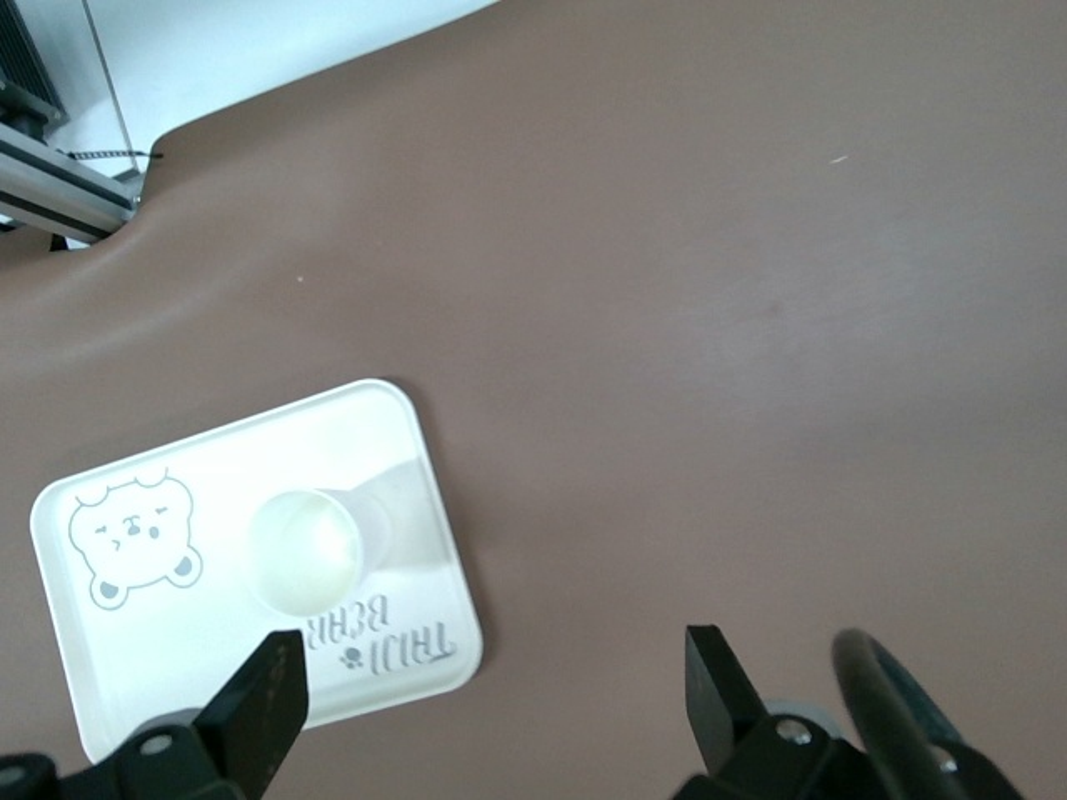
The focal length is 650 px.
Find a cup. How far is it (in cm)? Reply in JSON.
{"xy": [317, 540], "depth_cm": 45.8}
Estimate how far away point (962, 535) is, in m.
0.41
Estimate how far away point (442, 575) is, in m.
0.45
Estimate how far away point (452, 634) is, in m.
0.44
